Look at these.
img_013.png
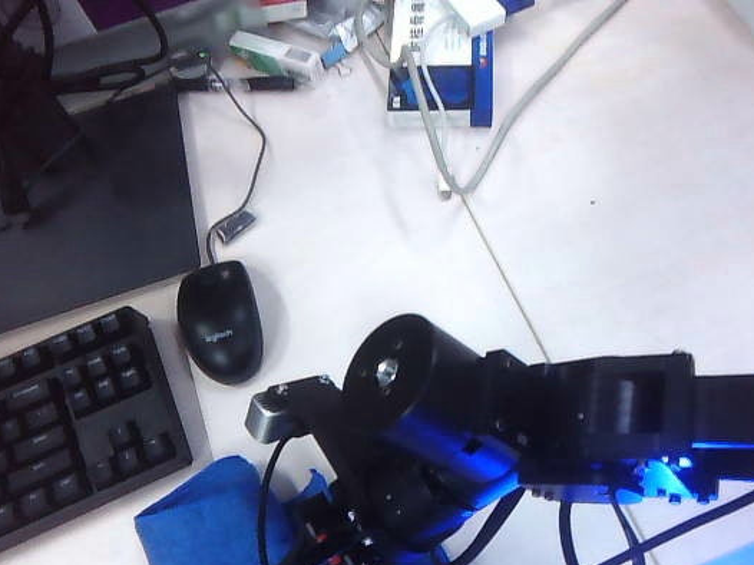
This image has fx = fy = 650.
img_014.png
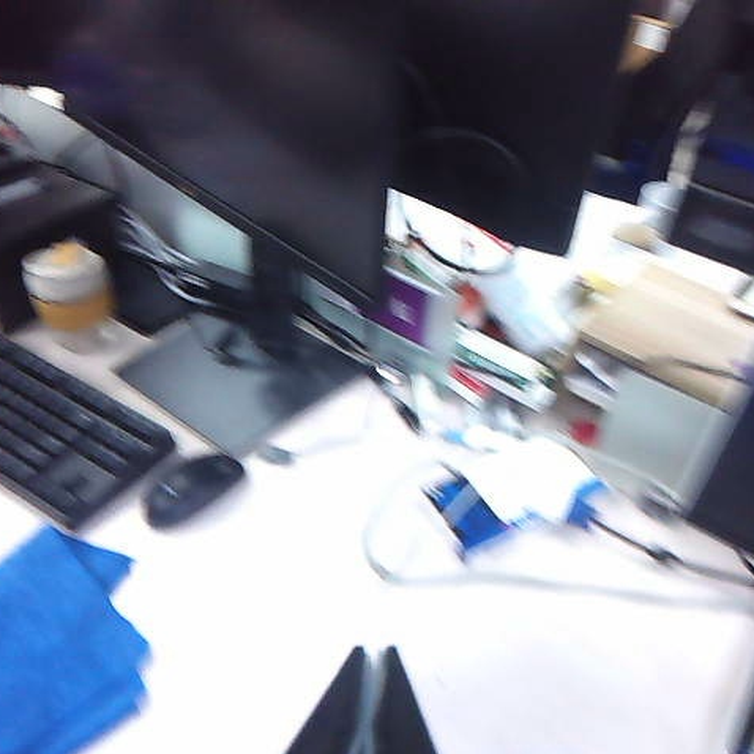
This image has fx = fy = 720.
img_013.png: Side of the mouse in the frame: left.
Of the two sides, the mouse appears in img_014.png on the left.
